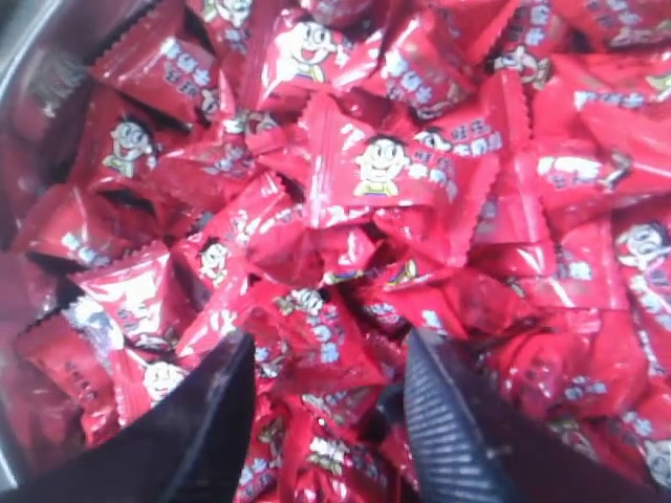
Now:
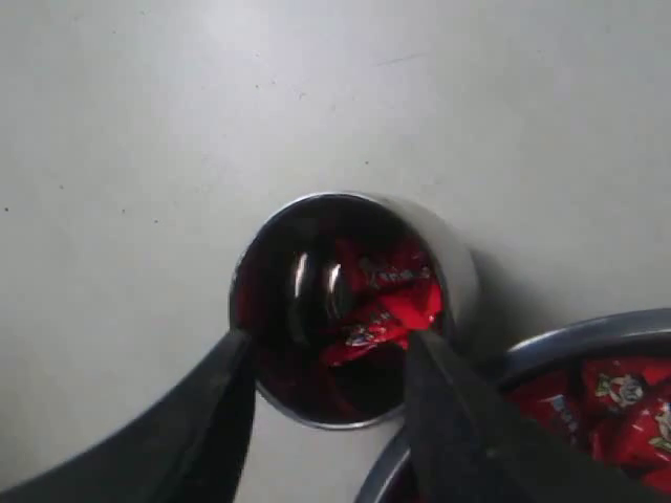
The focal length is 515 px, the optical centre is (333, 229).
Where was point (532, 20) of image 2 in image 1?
out of view
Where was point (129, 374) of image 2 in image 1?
out of view
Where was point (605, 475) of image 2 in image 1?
on the gripper
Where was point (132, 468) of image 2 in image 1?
on the gripper
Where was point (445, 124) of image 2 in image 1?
out of view
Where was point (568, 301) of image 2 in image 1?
out of view
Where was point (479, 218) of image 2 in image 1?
out of view
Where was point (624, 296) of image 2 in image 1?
out of view
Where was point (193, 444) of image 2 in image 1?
on the gripper
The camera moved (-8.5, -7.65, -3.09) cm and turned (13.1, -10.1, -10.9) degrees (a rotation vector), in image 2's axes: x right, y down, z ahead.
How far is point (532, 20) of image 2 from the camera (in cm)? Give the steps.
Same point in image 1: out of view, so can't triangulate
Estimated depth ~ 20.0 cm
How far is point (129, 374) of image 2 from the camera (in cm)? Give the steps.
Same point in image 1: out of view, so can't triangulate
Estimated depth ~ 26.0 cm
